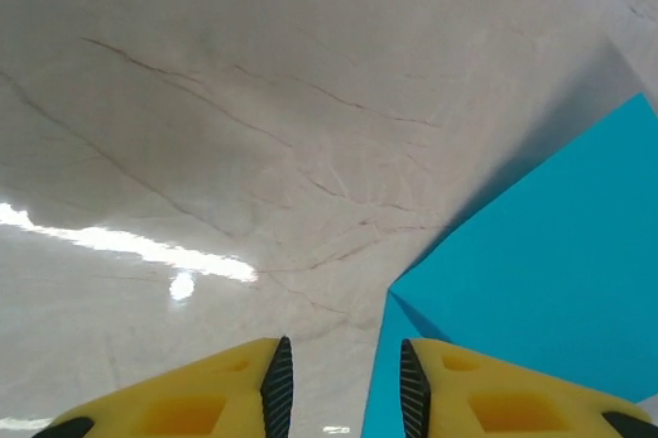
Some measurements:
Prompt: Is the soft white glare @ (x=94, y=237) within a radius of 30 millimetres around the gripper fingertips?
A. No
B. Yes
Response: A. No

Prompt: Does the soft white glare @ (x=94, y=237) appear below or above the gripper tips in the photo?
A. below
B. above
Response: B. above

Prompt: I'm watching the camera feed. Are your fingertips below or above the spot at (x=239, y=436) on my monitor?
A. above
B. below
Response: A. above

